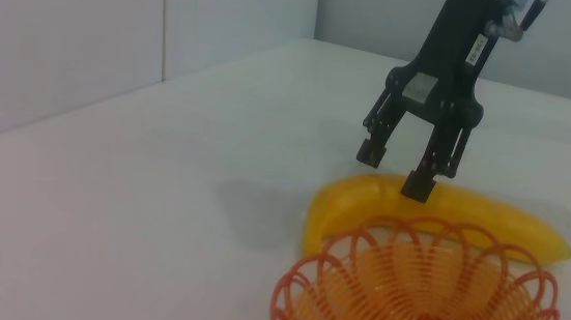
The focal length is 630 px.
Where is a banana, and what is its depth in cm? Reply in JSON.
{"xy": [487, 224], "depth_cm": 46.7}
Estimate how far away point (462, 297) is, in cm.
37.0
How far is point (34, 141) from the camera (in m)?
0.546
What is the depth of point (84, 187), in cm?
48.2
